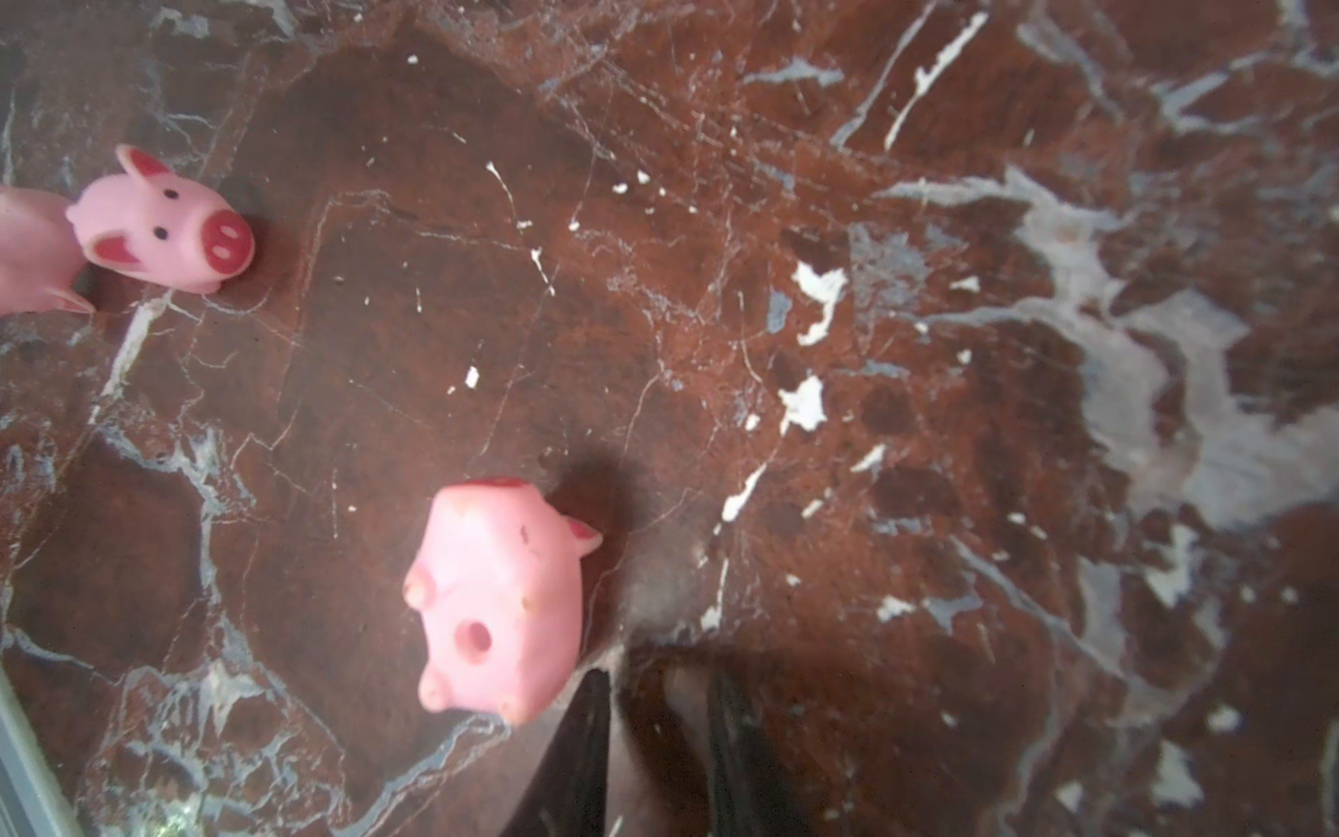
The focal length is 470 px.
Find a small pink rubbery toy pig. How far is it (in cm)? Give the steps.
Position in the image: (495, 573)
Endpoints: (405, 580), (581, 617)
Span in the image = √((581 − 405)² + (617 − 580)²) = 180 px
Physical span ≈ 3.4 cm
Depth = focal length × physical span / span in the image = 470 × 3.4 / 180 = 8.9 cm
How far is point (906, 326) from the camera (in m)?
0.096
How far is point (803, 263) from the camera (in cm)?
10.4
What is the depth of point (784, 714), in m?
0.094
